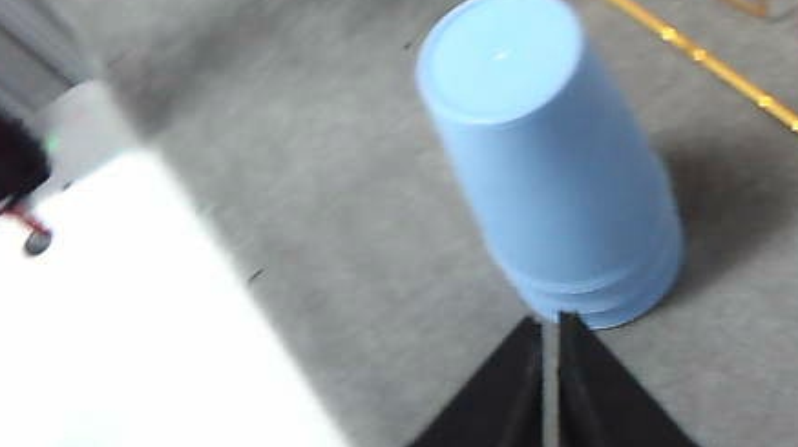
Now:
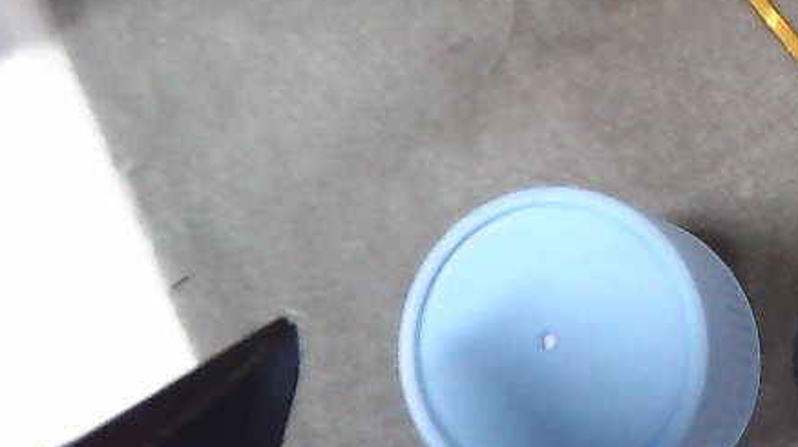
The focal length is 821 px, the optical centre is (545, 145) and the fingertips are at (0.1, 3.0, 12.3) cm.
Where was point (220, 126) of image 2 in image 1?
[276, 171]
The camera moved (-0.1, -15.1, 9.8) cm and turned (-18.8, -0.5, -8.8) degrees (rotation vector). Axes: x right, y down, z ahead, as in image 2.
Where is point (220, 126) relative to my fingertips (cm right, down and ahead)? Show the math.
Match in image 1: (276, 171)
Lens distortion: small
Corrected for the turn = (276, 171) rotated by (18.8, 0.5, 8.8) degrees = (290, -149)
Shift in y = -149 - 126 = -275 px
Pixels from centre = -149 - 145 = -294 px
Depth = (focal length × move down - pixels from centre × move ahead) / shift = (821 × (-15.1) - (-294) × 9.8) / (-275) = (-12397.1 - (-2881.2)) / (-275) = -9515.9 / (-275) = 34.6 cm
Right of the camera = (x - centre x) × depth / focal length = (220 - 545) × 34.6 / 821 = -13.7 cm
Down from the camera = (y - centre y) × depth / focal length = (126 - 145) × 34.6 / 821 = -0.8 cm
From the fingertips = (right, down, depth) - fingertips = (-13.7, -0.8, 34.6) - (0.1, 3.0, 12.3) = (-13.8, -3.8, 22.3) cm
If I closed now, would that point be between the fingertips? no
